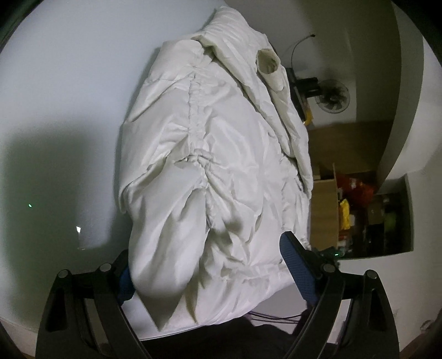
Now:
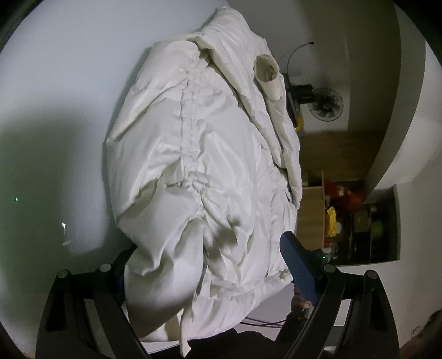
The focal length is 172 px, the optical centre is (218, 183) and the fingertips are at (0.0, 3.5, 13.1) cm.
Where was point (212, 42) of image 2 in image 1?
[214, 40]
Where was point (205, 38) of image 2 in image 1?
[207, 37]
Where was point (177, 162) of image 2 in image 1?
[184, 139]
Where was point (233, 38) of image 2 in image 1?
[233, 36]
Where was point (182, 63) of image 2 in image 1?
[189, 59]
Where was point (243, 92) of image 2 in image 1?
[247, 83]
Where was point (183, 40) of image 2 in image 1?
[188, 39]
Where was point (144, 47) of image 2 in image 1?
[153, 47]
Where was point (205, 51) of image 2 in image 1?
[209, 48]
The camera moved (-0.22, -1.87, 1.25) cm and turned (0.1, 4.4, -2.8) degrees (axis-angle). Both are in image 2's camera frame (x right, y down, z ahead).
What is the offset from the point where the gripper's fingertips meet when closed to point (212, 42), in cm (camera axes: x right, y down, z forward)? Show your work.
In image 1: (214, 40)
Lens distortion: too large to triangulate
Depth by eye ≈ 13.7 cm
Right of the camera ≈ -0.6 cm
Down from the camera ≈ -15.0 cm
Offset = (right, down, depth) − fingertips = (-0.6, -15.0, 13.7) − (0.0, 3.5, 13.1) = (-0.6, -18.5, 0.6) cm
Is that point where the fingertips would close? no
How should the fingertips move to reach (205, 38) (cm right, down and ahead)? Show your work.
In image 1: (207, 37)
Lens distortion: too large to triangulate
Depth by eye ≈ 12.8 cm
Right of the camera ≈ -1.3 cm
Down from the camera ≈ -14.8 cm
Offset = (right, down, depth) − fingertips = (-1.3, -14.8, 12.8) − (0.0, 3.5, 13.1) = (-1.3, -18.3, -0.3) cm
Is that point where the fingertips would close? no
